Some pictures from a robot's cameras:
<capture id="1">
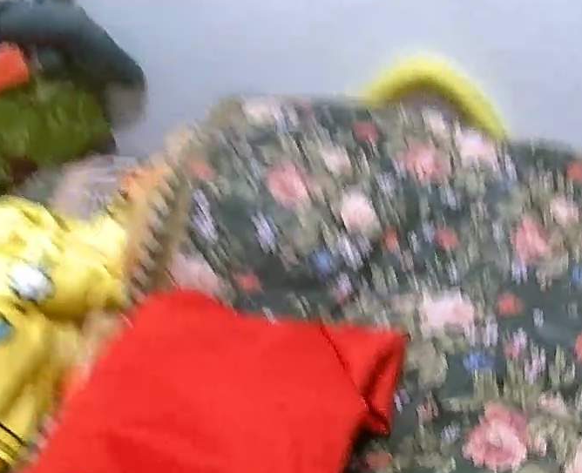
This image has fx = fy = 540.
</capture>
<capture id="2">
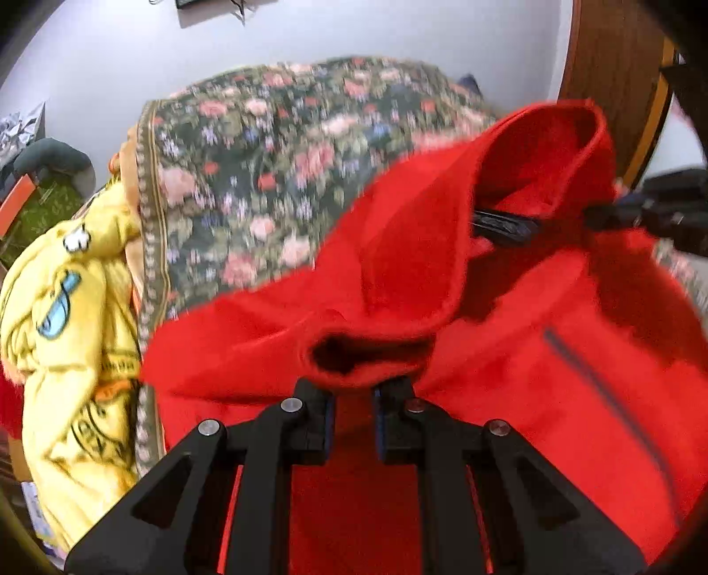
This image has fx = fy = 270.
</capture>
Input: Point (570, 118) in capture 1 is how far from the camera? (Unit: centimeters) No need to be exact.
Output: 116 centimeters
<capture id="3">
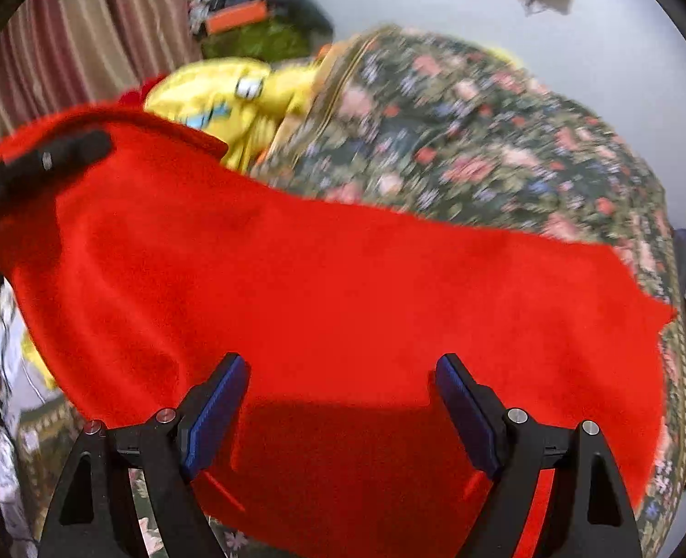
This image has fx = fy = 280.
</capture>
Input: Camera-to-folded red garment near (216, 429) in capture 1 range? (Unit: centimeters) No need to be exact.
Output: 34 centimeters
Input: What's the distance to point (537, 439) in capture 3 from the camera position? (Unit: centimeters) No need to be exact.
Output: 6 centimeters
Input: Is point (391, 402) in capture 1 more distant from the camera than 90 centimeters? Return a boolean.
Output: false
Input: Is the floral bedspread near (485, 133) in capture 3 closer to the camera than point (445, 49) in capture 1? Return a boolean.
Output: true
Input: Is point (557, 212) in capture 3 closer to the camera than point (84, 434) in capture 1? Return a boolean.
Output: true
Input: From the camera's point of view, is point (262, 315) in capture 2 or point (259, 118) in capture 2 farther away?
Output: point (259, 118) in capture 2
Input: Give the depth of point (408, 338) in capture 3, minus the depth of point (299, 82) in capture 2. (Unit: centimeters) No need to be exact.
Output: -26 centimeters
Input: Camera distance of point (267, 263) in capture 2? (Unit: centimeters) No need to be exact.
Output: 29 centimeters
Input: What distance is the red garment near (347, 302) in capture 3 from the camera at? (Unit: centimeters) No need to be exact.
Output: 15 centimeters
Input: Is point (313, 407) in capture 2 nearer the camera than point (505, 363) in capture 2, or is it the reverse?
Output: point (313, 407) in capture 2
